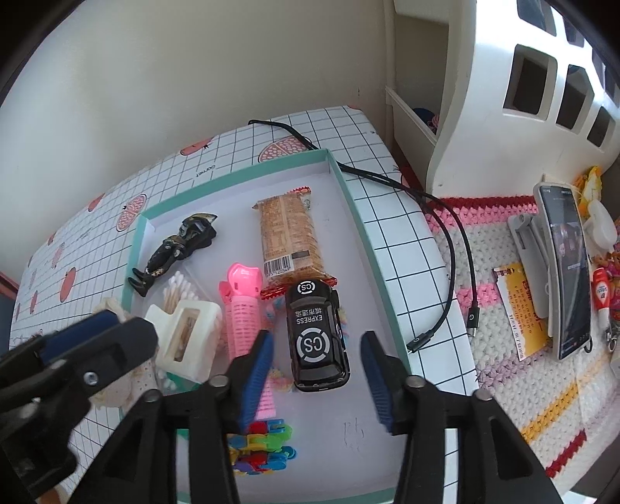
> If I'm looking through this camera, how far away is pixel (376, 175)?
22cm
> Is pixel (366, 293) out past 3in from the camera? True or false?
true
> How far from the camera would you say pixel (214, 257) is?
20cm
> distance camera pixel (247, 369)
8cm
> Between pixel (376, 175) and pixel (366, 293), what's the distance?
13cm
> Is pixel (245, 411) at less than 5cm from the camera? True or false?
false
